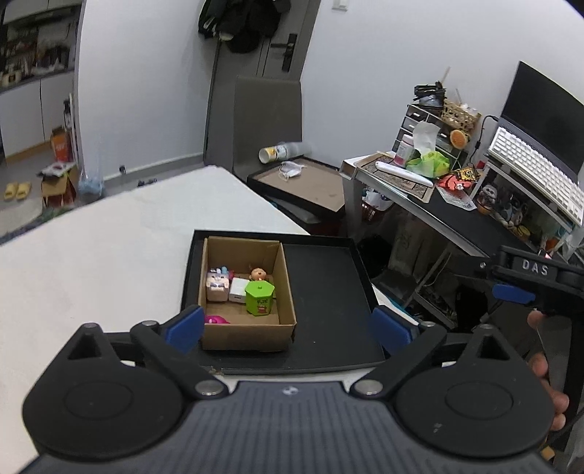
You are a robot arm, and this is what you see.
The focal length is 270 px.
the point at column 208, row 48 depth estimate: 142.6 centimeters
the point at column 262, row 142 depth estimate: 113.2 centimeters
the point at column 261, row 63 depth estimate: 129.3 centimeters
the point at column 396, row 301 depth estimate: 124.9 centimeters
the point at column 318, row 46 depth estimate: 103.3 centimeters
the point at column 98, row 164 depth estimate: 137.9 centimeters
